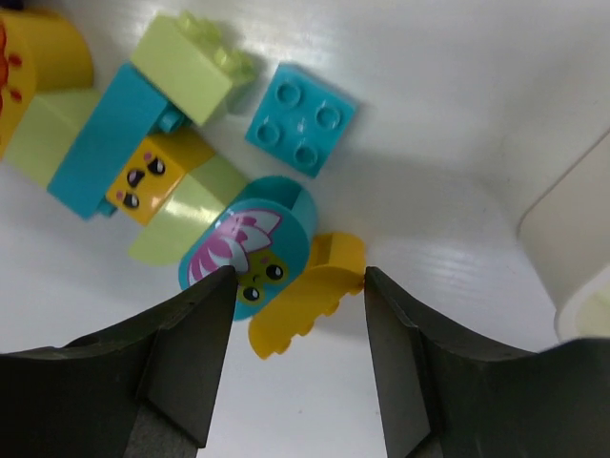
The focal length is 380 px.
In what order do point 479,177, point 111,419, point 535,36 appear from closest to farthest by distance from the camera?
1. point 111,419
2. point 535,36
3. point 479,177

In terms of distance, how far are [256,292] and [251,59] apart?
0.298 feet

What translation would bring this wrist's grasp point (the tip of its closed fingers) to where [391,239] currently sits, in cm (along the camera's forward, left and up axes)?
(2.1, -4.1, 1.3)

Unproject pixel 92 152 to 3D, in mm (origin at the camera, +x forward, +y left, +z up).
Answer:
(135, 80, 27)

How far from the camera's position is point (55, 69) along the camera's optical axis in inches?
5.43

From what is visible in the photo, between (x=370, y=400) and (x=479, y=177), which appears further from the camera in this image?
(x=370, y=400)

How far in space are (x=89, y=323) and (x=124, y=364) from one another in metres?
0.177

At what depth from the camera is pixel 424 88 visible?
143 millimetres

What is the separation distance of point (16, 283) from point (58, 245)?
0.135 feet

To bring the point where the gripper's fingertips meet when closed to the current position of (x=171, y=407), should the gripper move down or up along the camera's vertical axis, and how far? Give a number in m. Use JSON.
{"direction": "down", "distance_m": 0.022}

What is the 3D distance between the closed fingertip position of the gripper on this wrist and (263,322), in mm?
24

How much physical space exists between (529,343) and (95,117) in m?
0.215

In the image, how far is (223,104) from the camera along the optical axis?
0.432 feet

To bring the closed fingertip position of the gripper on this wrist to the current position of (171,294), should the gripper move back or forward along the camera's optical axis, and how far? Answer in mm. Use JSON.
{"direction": "forward", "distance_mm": 46}

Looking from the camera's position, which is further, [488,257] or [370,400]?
[370,400]

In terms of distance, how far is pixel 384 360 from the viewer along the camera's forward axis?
0.105 metres

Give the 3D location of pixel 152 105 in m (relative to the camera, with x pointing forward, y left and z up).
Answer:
(0.126, 0.054, 0.041)

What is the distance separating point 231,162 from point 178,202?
0.111 feet

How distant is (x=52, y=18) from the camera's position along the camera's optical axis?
0.469ft

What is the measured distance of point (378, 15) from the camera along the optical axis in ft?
0.443

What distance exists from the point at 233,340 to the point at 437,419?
15.8cm

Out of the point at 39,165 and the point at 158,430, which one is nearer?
the point at 158,430

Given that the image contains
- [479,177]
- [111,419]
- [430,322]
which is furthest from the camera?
[479,177]

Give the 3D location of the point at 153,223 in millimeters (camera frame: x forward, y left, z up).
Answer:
(143, 61, 1)

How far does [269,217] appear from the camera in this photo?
13.5 centimetres

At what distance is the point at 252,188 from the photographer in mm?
154

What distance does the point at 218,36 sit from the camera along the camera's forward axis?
135mm
